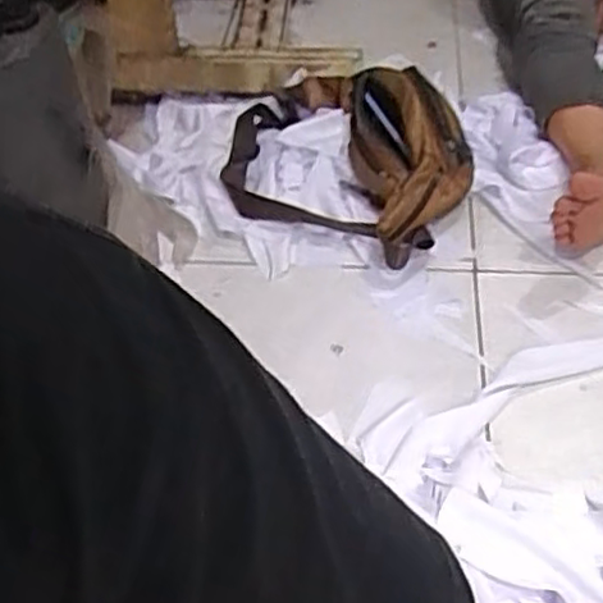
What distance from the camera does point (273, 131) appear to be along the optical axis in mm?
1145

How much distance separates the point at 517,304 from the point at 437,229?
6.25 inches

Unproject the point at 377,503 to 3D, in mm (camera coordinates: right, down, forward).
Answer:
(32, 86, 339)

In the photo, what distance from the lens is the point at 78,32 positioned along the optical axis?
43.36 inches

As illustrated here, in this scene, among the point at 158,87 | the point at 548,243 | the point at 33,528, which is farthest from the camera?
the point at 158,87

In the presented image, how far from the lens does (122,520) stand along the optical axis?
0.225 metres

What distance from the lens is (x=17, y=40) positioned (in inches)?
33.40

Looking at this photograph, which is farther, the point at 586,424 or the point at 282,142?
the point at 282,142

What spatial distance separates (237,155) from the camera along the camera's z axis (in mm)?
1151

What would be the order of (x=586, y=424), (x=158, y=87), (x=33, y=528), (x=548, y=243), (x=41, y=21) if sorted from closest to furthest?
(x=33, y=528), (x=586, y=424), (x=41, y=21), (x=548, y=243), (x=158, y=87)

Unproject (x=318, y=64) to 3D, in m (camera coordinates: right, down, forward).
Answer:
(0.026, -0.335, 1.227)

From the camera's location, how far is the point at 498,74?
1354 millimetres

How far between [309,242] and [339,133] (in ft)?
0.548

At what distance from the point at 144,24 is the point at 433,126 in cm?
45.3

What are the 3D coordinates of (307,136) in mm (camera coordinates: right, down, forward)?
(10, -216, 1126)

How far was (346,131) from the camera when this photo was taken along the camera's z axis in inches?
44.12

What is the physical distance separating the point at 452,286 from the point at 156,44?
0.581 meters

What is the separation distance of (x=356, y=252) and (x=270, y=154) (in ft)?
0.670

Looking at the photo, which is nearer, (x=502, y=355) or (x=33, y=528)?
(x=33, y=528)

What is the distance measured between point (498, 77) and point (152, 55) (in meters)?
0.538

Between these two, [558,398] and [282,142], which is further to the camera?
[282,142]

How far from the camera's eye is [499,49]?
136.3cm

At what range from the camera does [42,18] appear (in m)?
0.892
